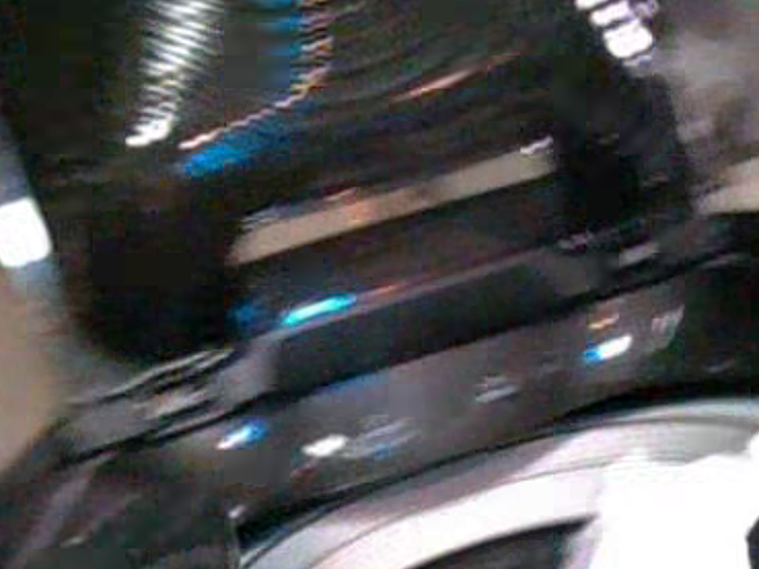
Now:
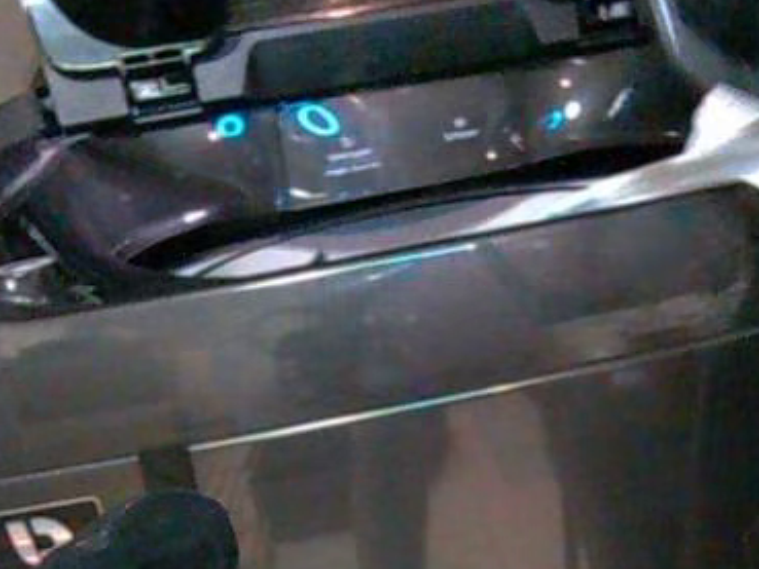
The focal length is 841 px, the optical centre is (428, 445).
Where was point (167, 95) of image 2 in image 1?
[191, 403]
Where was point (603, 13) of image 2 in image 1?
[624, 259]
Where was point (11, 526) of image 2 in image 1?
out of view
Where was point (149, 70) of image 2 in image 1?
[166, 386]
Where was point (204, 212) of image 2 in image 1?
[241, 508]
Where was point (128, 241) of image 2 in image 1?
hidden
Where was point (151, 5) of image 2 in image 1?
[169, 323]
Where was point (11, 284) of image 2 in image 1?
out of view
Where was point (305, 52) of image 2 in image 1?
[327, 341]
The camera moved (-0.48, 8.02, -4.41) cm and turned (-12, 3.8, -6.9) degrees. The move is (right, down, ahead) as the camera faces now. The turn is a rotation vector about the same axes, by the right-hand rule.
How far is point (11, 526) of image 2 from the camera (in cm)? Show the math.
In image 1: out of view, so can't triangulate
Depth by eye ≈ 28.9 cm
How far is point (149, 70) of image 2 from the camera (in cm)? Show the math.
In image 1: (166, 386)
Lens distortion: small
Corrected for the turn = (166, 386) rotated by (12, -3.8, 6.9) degrees = (111, 163)
Disparity in y = 163 - 70 = 93 px
Pixels from centre = 163 - 445 = -282 px
Depth = (focal length × move down - pixels from centre × move ahead) / disparity = (841 × 8.02 - (-282) × (-4.41)) / 93 = (6744.82 - 1243.62) / 93 = 5501.2 / 93 = 59.2 cm
